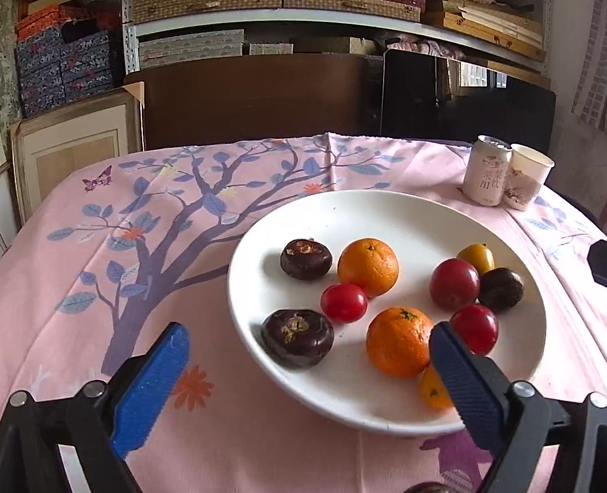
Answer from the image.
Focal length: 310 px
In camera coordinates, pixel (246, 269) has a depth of 23 cm.
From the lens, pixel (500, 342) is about 19 cm away.
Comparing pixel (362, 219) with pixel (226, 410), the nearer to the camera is pixel (226, 410).
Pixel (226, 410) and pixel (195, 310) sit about 9 cm from each other.
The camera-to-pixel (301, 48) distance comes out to 102 cm.
